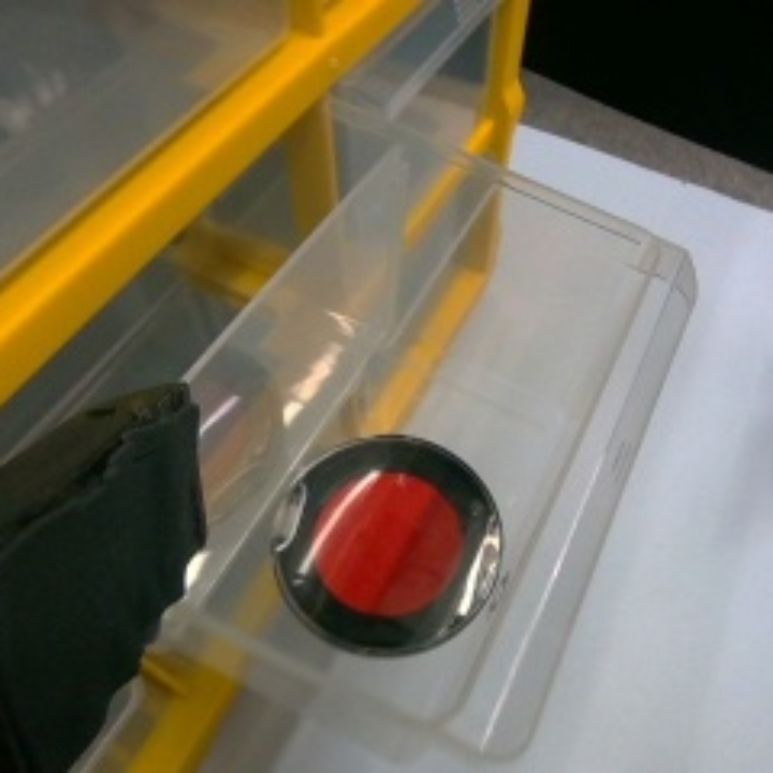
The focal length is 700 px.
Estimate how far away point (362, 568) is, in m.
0.18
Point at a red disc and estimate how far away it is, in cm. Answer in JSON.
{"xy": [388, 529], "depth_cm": 18.7}
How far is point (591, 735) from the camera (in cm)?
28.1
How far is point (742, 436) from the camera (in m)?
0.37
